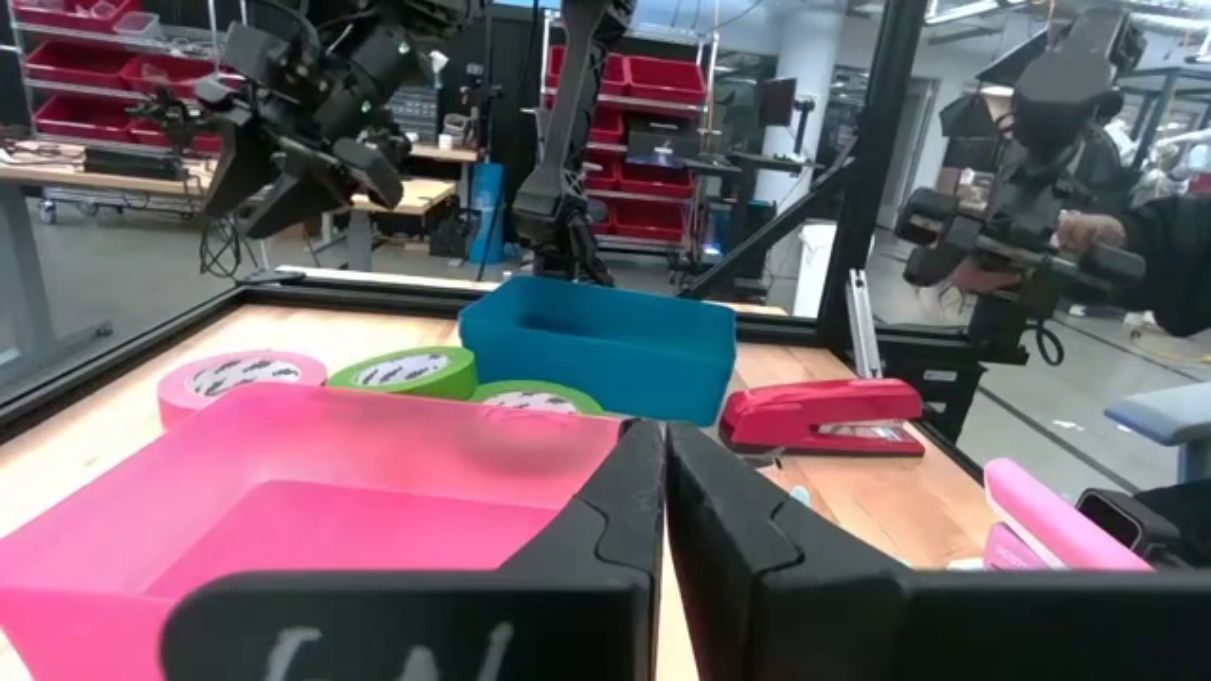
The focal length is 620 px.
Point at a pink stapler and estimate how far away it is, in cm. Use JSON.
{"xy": [835, 417], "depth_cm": 50.8}
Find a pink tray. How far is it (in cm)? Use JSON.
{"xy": [313, 479], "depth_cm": 40.3}
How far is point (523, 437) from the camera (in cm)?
39.6
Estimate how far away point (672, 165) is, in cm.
381.7
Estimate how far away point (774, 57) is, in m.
4.067
